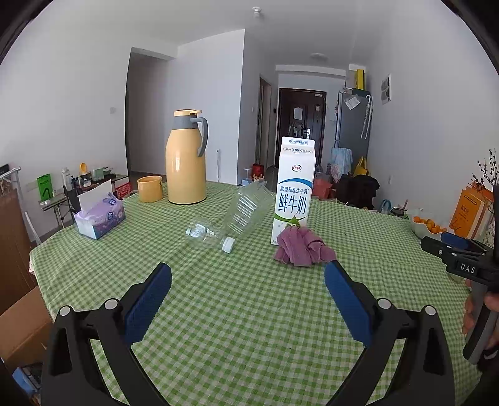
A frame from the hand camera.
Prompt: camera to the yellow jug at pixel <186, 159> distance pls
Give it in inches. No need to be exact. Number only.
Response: 22

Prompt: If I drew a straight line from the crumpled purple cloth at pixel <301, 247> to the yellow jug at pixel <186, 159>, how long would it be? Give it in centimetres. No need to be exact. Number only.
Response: 43

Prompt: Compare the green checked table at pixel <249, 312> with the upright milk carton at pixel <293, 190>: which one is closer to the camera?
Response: green checked table

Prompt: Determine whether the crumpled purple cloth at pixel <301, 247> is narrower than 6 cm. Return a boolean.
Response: False

